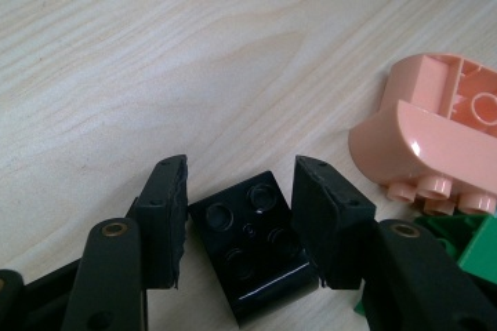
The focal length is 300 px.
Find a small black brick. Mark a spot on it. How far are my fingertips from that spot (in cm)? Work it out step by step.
Where the fingertips would meet: at (242, 182), depth ≈ 11.2 cm
Small black brick: at (253, 239), depth ≈ 9.4 cm
Forward = object depth − fingertip depth = 9.4 − 11.2 = -1.8 cm
Right of the fingertips ≈ 0.2 cm
Down from the fingertips ≈ 1.7 cm
Straight-line distance = √(forward² + right² + down²) = √((-1.8)² + 0.2² + 1.7²) = 2.5 cm
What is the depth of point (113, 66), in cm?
12.9
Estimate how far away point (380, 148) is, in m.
0.108
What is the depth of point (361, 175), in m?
0.126
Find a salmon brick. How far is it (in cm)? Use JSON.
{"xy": [441, 138], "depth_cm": 9.7}
